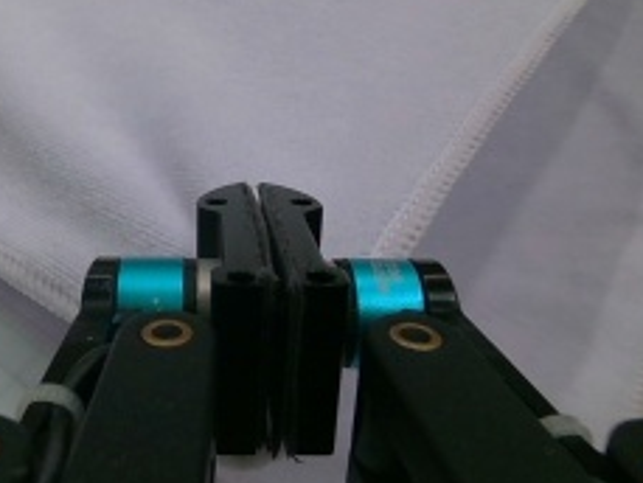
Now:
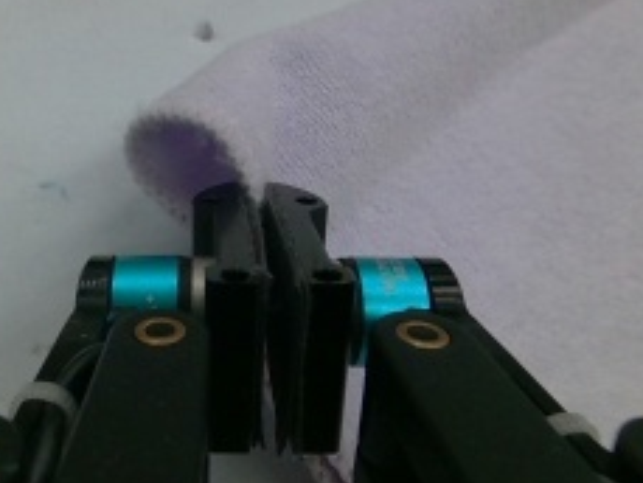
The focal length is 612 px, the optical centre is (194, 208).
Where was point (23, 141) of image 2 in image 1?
out of view
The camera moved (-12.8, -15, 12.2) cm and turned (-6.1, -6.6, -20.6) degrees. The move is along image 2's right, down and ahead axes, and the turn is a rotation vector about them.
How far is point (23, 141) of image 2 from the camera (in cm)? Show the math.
In image 1: out of view, so can't triangulate
Depth ≈ 13.8 cm
